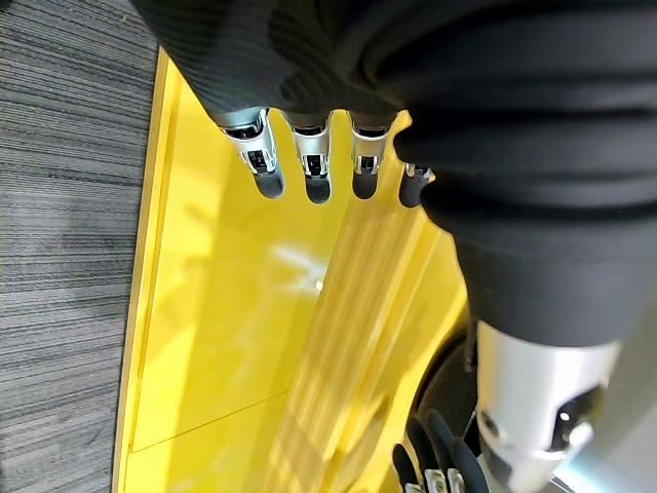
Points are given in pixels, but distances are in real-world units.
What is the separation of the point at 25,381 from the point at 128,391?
0.22 meters

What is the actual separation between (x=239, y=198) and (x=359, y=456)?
0.37m

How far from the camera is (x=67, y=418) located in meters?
0.60

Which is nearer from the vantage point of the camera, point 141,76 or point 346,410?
point 346,410

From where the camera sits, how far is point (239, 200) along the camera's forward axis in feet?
1.53

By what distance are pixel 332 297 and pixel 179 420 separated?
52.1cm

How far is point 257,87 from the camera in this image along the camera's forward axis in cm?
7.9

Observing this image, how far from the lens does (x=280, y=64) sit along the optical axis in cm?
7.0

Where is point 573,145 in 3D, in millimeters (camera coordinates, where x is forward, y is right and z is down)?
(42, 31, -16)

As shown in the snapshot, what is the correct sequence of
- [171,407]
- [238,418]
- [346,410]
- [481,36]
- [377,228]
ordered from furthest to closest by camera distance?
[238,418], [171,407], [346,410], [377,228], [481,36]

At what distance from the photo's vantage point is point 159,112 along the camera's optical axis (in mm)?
368

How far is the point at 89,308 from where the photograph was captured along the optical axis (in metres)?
0.55

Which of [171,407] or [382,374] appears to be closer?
[382,374]

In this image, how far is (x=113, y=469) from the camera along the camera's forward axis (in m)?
0.54

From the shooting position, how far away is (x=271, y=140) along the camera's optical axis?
0.13 m

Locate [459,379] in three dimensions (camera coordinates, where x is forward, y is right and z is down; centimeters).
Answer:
(22.7, 8.7, 8.1)

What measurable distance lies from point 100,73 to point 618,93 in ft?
1.90

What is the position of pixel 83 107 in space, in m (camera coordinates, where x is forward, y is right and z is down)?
(0.437, -0.343, -0.215)

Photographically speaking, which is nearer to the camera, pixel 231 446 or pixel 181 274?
pixel 181 274

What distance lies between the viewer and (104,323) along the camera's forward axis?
0.58m

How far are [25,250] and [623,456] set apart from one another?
3.688ft

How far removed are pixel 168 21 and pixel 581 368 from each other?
0.11 meters

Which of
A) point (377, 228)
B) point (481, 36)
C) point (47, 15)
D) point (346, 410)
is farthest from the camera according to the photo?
point (47, 15)
